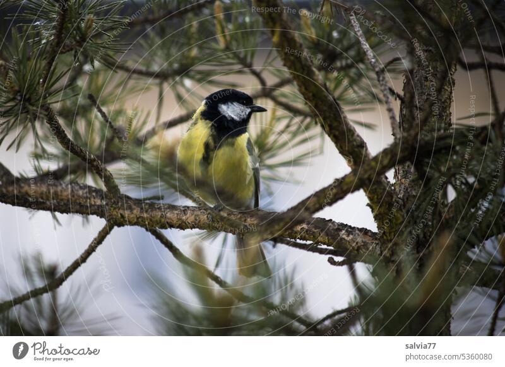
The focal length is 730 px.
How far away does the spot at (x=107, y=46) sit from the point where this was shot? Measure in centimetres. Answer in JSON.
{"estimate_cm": 43.6}
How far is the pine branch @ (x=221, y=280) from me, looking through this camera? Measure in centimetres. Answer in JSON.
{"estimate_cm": 38.5}
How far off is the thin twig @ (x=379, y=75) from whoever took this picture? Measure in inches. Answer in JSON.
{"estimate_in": 15.4}
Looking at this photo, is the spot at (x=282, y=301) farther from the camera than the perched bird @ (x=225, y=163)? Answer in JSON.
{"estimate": false}
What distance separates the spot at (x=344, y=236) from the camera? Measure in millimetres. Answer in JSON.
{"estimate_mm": 418}
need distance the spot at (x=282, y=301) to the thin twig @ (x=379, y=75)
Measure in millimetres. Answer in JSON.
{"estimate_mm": 130}
